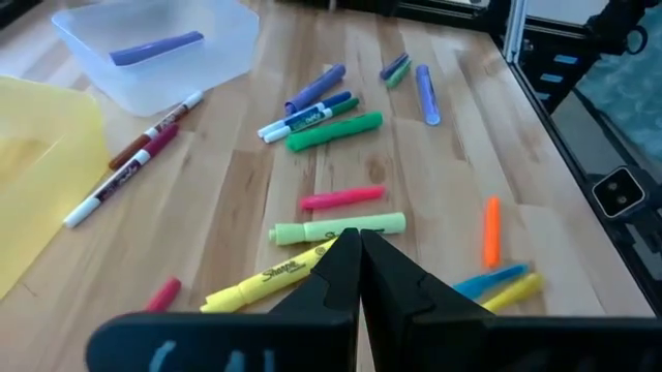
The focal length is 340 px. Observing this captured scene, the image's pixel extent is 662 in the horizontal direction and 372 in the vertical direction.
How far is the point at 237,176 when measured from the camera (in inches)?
12.86

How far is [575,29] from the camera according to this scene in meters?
0.675

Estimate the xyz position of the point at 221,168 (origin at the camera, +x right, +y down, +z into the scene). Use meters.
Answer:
(-0.110, -0.021, 0.329)

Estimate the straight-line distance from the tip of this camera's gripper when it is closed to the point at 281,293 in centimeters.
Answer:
17.0

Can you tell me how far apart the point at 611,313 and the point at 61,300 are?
441 millimetres

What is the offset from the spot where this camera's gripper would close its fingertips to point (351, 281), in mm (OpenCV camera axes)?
(-6, 0, -40)

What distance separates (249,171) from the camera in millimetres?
333

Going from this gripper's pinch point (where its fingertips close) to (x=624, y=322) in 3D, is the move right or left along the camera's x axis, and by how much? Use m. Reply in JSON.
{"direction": "right", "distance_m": 0.021}

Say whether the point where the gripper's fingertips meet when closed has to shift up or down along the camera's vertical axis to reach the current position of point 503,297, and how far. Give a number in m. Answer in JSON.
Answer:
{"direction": "down", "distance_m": 0.071}

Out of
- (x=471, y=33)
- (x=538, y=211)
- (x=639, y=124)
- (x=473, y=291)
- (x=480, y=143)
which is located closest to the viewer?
(x=473, y=291)

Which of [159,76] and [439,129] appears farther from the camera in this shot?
[439,129]

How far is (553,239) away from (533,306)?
0.088m

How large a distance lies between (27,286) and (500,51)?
706 millimetres

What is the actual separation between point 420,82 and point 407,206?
0.715ft

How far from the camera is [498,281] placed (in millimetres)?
291

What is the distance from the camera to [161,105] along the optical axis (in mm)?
361

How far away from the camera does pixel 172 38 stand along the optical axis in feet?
1.413

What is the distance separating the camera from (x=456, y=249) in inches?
12.24

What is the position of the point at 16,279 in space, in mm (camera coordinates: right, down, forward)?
(-224, 63, 235)

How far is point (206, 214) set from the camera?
0.294 m

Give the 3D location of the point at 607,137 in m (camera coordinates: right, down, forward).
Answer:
(1.705, -0.323, 2.062)

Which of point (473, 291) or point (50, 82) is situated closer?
point (473, 291)

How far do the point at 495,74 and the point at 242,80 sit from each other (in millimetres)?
395

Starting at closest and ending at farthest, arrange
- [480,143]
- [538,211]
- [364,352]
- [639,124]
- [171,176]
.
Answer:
[364,352]
[171,176]
[538,211]
[480,143]
[639,124]

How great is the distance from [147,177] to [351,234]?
0.901 ft

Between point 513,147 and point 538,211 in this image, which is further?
point 513,147

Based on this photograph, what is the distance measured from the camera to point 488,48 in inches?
23.24
